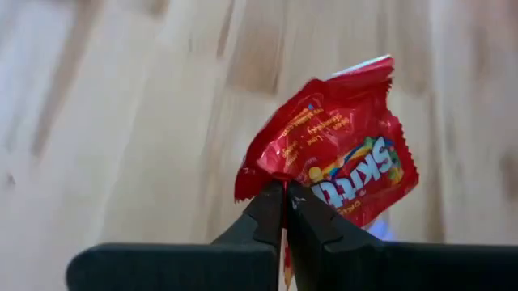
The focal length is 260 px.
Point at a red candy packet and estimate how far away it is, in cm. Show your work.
Location: (328, 144)
Edges: (239, 170), (402, 134)
Apparent size = √((402 - 239)² + (170 - 134)²) = 167 px
Real size ≈ 7.2 cm
Distance from the camera = focal length · real size / apparent size = 260 · 7.2 / 167 = 11.2 cm
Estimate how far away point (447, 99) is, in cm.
21.6
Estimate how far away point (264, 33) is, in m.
0.20
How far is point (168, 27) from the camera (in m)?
0.19
